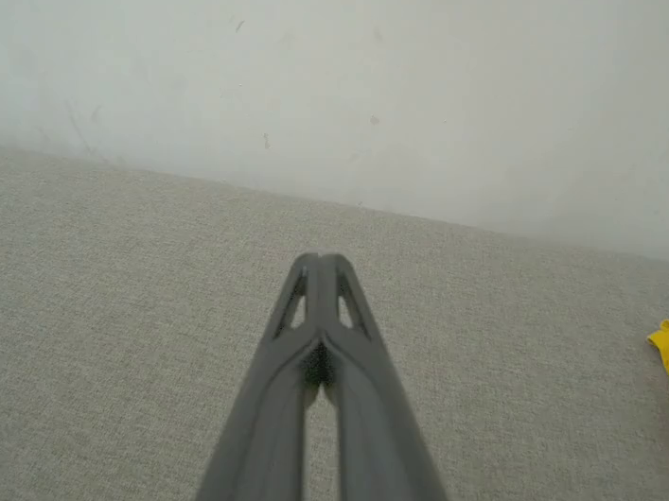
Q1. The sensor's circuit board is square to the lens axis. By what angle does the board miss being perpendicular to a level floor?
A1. ~35°.

